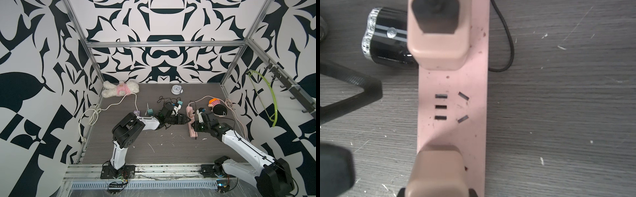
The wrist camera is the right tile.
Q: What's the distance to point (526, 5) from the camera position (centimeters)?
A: about 19.1 cm
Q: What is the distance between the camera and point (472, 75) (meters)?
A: about 0.109 m
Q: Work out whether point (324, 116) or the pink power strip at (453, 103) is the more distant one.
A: point (324, 116)
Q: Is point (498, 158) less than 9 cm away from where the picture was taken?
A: no
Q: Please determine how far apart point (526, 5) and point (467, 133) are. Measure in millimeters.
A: about 142 mm
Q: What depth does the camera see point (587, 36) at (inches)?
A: about 7.3 in
